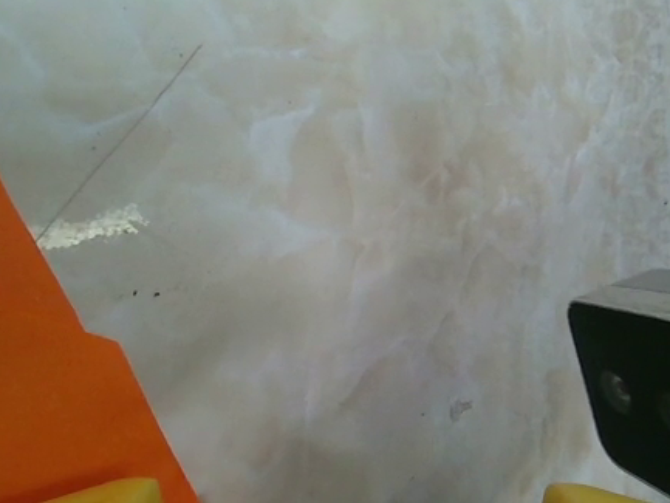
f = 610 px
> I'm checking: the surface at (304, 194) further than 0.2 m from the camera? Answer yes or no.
No.
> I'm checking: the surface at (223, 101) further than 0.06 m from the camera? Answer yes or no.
Yes.
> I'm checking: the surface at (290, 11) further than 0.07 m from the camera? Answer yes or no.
Yes.
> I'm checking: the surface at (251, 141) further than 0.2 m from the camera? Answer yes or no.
No.
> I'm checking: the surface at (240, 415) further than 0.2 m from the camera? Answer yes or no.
No.
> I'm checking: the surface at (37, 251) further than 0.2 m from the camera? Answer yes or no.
No.
